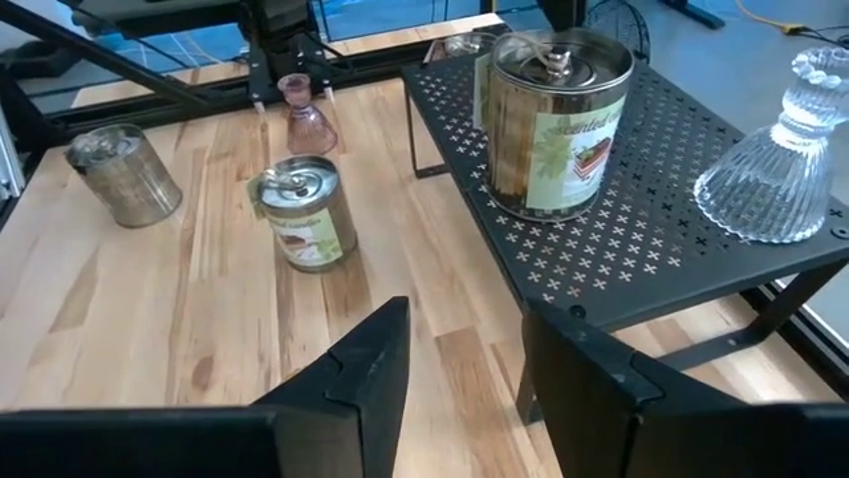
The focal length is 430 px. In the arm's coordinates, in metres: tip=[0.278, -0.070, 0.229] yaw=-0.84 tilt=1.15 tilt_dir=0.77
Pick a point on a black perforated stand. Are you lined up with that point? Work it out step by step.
Black perforated stand: pixel (626, 264)
Going straight down, the gripper lands: below the picture
Error right in the picture ~ 0.092 m
Error up in the picture ~ 0.099 m
Picture right, in the arm's axes = (cos(yaw), sin(yaw)) = (cos(-0.84), sin(-0.84)) = (0.667, -0.745)
Picture up, in the arm's axes = (-sin(yaw), cos(yaw)) = (0.745, 0.667)
Move = error right * picture right + error up * picture up = 0.092 * (0.667, -0.745) + 0.099 * (0.745, 0.667) = (0.135, -0.003) m
New position = tip + move = (0.278, -0.070) + (0.135, -0.003) = (0.413, -0.073) m
Distance to move = sqrt(0.135**2 + (-0.003)**2) = 0.135 m
Lined up (within 0.02 m)? 0.135 >= 0.02, so no
